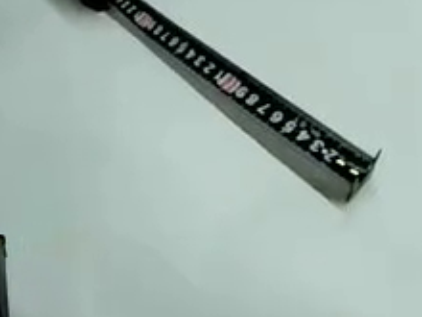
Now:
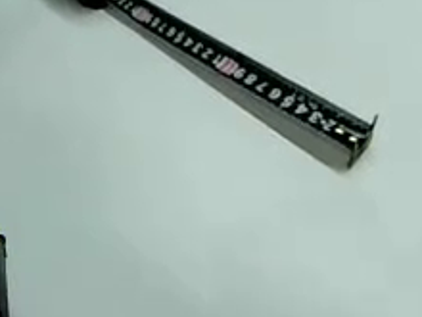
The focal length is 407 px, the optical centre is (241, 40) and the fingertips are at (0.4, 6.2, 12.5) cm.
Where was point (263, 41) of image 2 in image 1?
[263, 56]
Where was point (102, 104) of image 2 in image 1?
[98, 113]
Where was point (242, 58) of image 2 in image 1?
[245, 76]
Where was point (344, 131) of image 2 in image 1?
[345, 163]
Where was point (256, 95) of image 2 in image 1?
[256, 117]
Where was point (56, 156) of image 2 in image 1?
[49, 164]
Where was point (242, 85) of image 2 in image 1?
[243, 106]
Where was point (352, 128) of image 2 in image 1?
[353, 161]
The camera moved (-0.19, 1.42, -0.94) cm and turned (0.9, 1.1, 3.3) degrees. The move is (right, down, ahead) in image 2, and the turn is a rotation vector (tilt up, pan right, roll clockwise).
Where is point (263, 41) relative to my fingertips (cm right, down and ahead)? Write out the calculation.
In image 1: (263, 56)
Lens distortion: small
Without the rotation = (263, 56) rotated by (-0.9, -1.1, -3.3) degrees = (256, 61)
Disparity in y = 61 − 41 = 20 px
Pixels from centre = 61 − 40 = 21 px
Depth = (focal length × move down − pixels from centre × move ahead) / disparity = (407 × 1.42 − 21 × (-0.94)) / 20 = (577.94 − (-19.74)) / 20 = 597.68 / 20 = 29.9 cm
Right of the camera = (x − centre x) × depth / focal length = (263 − 241) × 29.9 / 407 = 1.6 cm
Down from the camera = (y − centre y) × depth / focal length = (41 − 40) × 29.9 / 407 = 0.1 cm
Offset = (right, down, depth) − fingertips = (1.6, 0.1, 29.9) − (0.4, 6.2, 12.5) = (1.2, -6.1, 17.4) cm
Between the fingers? no
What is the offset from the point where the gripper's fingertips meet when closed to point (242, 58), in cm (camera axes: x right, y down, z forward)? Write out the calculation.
In image 1: (245, 76)
Lens distortion: small
Without the rotation = (245, 76) rotated by (-0.9, -1.1, -3.3) degrees = (239, 82)
Disparity in y = 82 − 58 = 24 px
Pixels from centre = 82 − 40 = 42 px
Depth = (focal length × move down − pixels from centre × move ahead) / disparity = (407 × 1.42 − 42 × (-0.94)) / 24 = (577.94 − (-39.48)) / 24 = 617.42 / 24 = 25.7 cm
Right of the camera = (x − centre x) × depth / focal length = (242 − 241) × 25.7 / 407 = 0.1 cm
Down from the camera = (y − centre y) × depth / focal length = (58 − 40) × 25.7 / 407 = 1.1 cm
Offset = (right, down, depth) − fingertips = (0.1, 1.1, 25.7) − (0.4, 6.2, 12.5) = (-0.3, -5.1, 13.2) cm
Between the fingers? no
